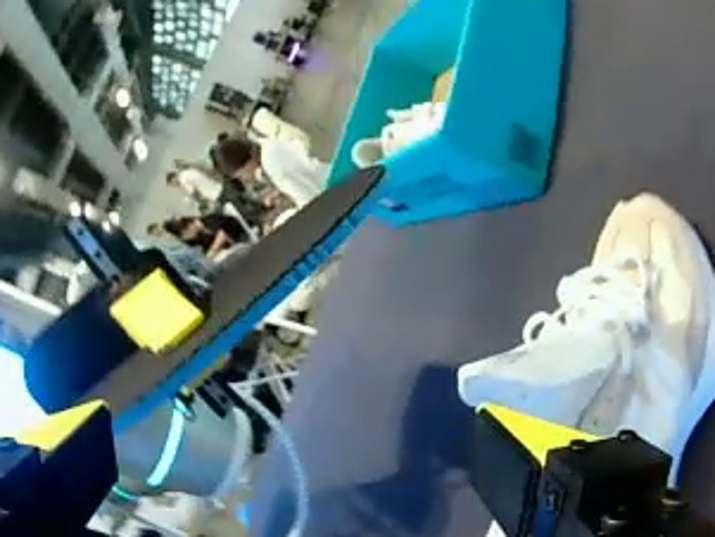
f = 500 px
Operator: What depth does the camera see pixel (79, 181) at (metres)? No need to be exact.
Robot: Approximately 6.74 m
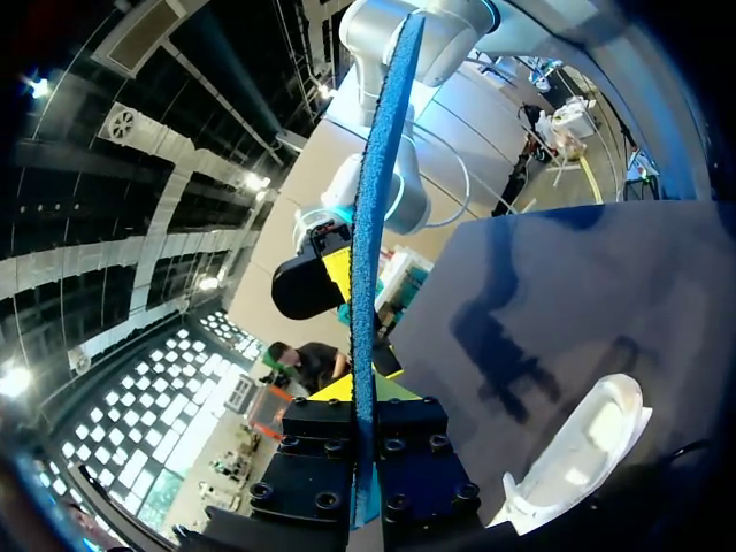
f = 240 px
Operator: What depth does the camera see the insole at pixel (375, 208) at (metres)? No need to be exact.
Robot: Approximately 0.07 m
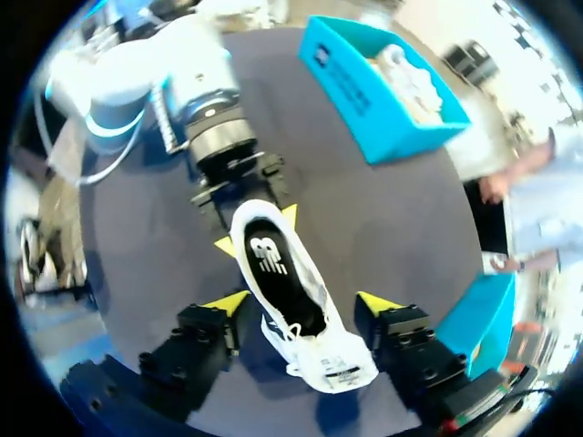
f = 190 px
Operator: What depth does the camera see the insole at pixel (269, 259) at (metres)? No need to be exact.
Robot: Approximately 0.24 m
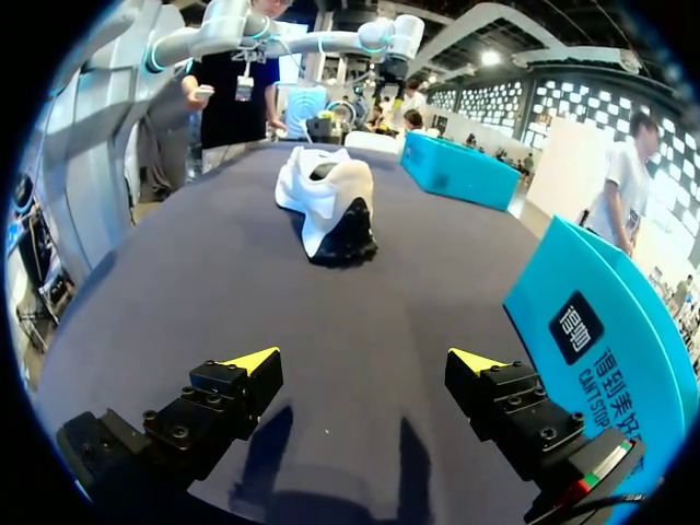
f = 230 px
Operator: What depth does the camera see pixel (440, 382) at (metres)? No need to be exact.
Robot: Approximately 0.18 m
